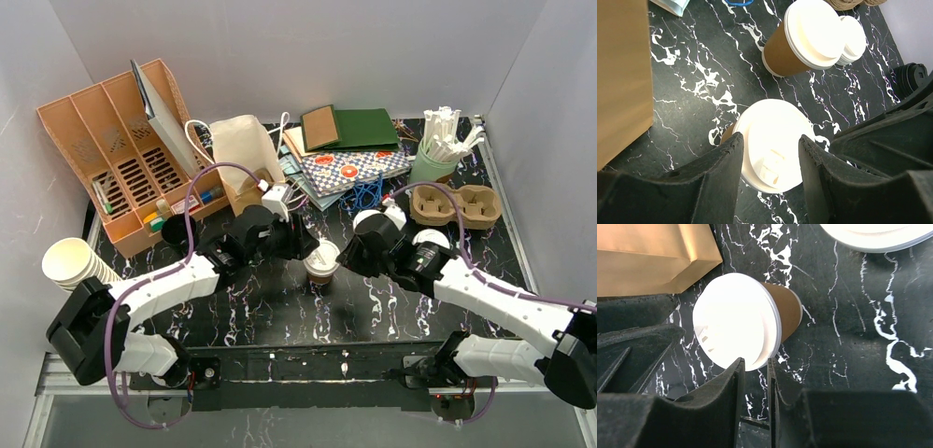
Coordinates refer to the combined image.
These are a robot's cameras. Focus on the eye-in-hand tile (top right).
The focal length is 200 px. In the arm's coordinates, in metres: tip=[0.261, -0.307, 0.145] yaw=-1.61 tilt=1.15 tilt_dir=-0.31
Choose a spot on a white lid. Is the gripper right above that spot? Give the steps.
White lid: at (775, 140)
Spot straight below the gripper: (755, 140)
Offset right in the image ≈ 0.019 m
Offset up in the image ≈ 0.000 m
Image right, in the arm's axes = (cos(yaw), sin(yaw)) = (cos(-1.61), sin(-1.61)) = (-0.039, -0.999)
Image up, in the arm's axes = (-sin(yaw), cos(yaw)) = (0.999, -0.039)
Move = offset right × image right + offset up × image up = 0.019 × (-0.039, -0.999) + 0.000 × (0.999, -0.039) = (-0.001, -0.019) m
Target = tip + move = (0.261, -0.307) + (-0.001, -0.019) = (0.260, -0.326) m
Distance to move = √((-0.001)² + (-0.019)²) = 0.019 m
Lined up (within 0.02 m)? 0.019 < 0.02, so yes
